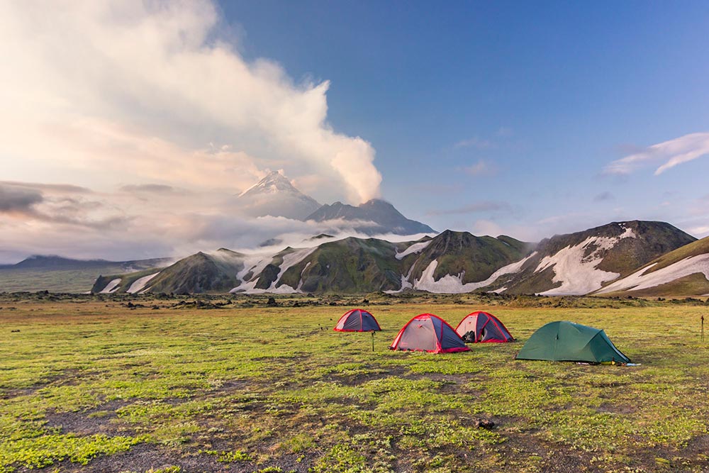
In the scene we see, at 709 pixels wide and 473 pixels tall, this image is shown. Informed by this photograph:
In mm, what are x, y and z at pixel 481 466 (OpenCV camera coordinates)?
(3120, 5681, 9805)

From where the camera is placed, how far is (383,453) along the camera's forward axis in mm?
10648

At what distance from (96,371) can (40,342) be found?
17470 millimetres

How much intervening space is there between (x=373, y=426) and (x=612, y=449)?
6.69m

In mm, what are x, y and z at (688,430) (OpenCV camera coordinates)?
(10140, 5893, 12062)

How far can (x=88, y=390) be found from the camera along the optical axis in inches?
703

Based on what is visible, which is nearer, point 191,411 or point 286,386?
point 191,411

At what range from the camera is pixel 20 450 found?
36.2ft

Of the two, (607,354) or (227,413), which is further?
(607,354)

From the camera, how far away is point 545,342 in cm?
2347

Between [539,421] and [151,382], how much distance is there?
17.0 m

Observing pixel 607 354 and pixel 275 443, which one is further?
pixel 607 354

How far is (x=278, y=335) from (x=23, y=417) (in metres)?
24.8

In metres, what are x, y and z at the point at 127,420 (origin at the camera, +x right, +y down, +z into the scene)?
(-7.80, 6.33, 13.66)

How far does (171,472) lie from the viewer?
9711mm

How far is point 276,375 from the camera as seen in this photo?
20.5 metres

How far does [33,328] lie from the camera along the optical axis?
45.6 meters

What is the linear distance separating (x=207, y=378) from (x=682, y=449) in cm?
1873

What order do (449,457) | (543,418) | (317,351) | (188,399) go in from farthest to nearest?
(317,351) → (188,399) → (543,418) → (449,457)

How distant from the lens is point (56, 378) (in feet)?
66.9

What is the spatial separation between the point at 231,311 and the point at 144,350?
167 ft

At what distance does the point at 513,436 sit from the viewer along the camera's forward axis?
1183 centimetres

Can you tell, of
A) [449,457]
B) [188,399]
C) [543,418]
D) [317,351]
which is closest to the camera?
[449,457]
